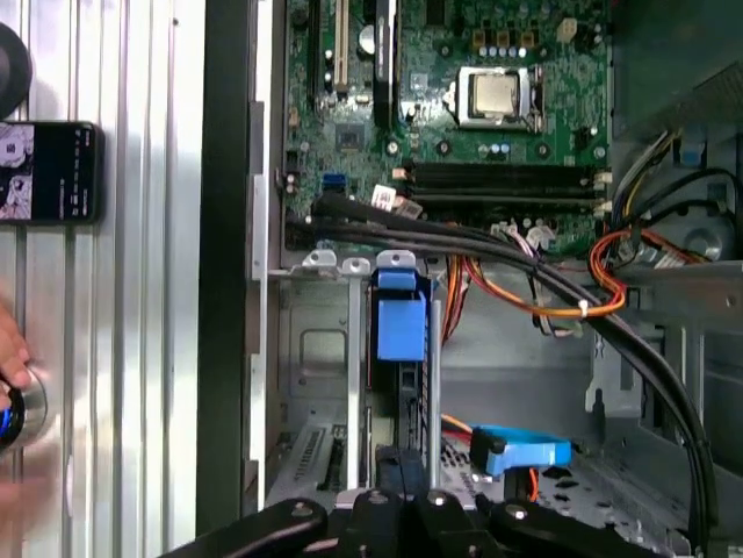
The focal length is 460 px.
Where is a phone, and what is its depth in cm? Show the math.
Position in the image: (50, 159)
Edge pixels: (52, 122), (52, 224)
Apparent size = 224 - 122 = 102 px
True size ≈ 7.9 cm
Depth = focal length · true size / apparent size = 460 · 7.9 / 102 = 35.6 cm
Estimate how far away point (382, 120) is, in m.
0.309
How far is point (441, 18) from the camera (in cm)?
34.7
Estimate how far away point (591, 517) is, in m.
0.248
